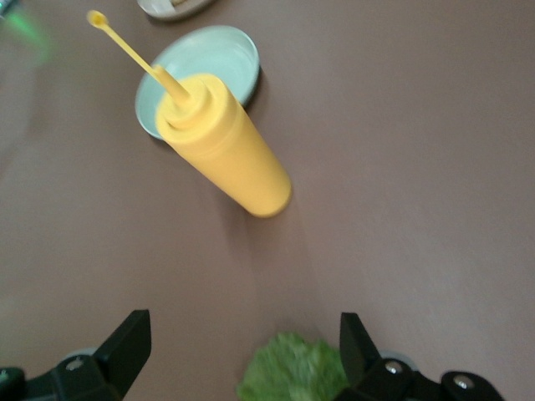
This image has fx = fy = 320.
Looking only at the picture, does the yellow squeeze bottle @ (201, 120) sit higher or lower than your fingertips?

higher

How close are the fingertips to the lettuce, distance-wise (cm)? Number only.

15.2

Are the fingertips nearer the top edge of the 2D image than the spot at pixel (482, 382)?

yes

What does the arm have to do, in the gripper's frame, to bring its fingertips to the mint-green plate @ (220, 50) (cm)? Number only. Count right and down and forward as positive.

[-6.0, -25.0, 35.5]

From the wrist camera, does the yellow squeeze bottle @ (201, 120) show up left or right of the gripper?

left

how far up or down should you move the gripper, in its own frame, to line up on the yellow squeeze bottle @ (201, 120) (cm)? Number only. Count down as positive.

-10.8

